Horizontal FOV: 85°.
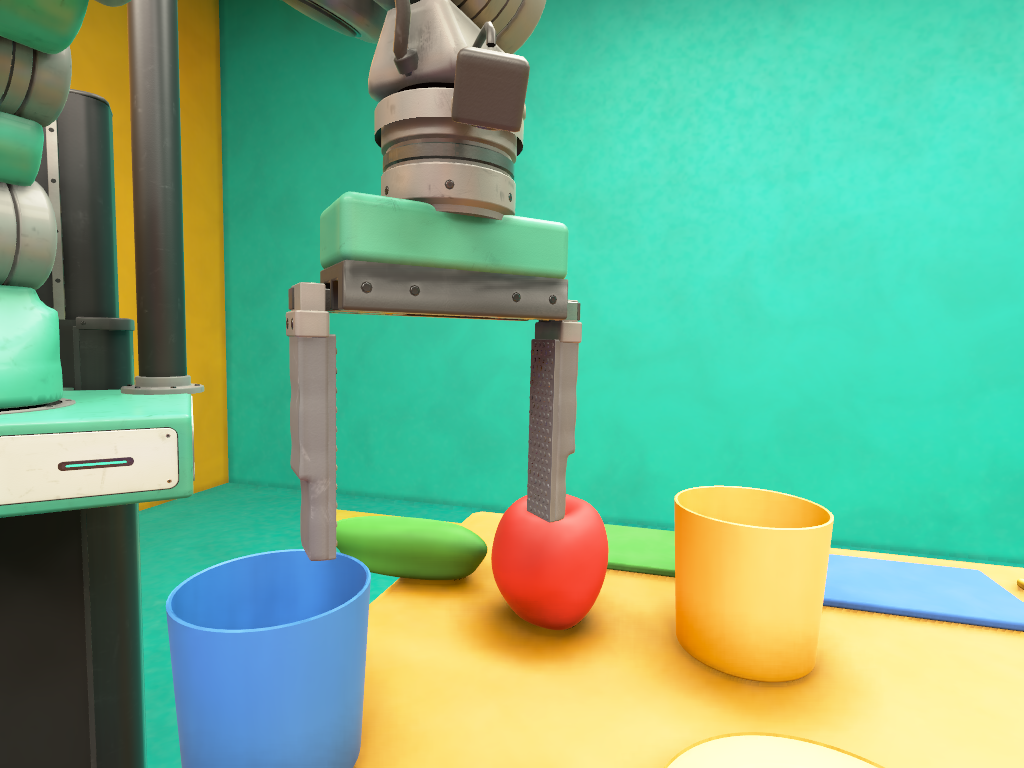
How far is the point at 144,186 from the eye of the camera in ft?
2.196

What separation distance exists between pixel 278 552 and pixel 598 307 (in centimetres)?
282.9

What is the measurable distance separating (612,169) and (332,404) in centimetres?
301.2

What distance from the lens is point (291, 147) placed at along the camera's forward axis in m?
3.453

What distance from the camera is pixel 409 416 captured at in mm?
3372

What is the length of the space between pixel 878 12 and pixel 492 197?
10.930 ft

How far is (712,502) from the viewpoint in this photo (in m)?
0.434

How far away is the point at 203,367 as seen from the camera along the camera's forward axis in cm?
351.3

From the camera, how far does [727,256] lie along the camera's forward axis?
284.4 centimetres

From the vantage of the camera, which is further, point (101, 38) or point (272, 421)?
point (272, 421)

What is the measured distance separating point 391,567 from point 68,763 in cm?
63.6

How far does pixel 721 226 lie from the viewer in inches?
111.86

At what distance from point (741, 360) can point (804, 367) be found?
11.57 inches

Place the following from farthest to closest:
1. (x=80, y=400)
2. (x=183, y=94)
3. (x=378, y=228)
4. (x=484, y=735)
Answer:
(x=183, y=94) → (x=80, y=400) → (x=484, y=735) → (x=378, y=228)

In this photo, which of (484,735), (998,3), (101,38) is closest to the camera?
(484,735)

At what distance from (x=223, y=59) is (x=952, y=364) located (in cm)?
442.4

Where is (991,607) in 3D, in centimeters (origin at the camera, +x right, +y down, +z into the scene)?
(37.6, 17.5, 44.2)

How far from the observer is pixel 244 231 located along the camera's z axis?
3585 mm

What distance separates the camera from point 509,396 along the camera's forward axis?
319.9 centimetres

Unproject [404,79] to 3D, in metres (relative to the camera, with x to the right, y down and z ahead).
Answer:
(-0.046, -0.130, 0.240)

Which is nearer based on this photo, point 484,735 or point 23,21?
point 484,735

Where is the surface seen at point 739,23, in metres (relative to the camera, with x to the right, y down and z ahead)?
(1.114, -1.765, 2.754)

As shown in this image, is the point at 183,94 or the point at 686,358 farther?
the point at 183,94
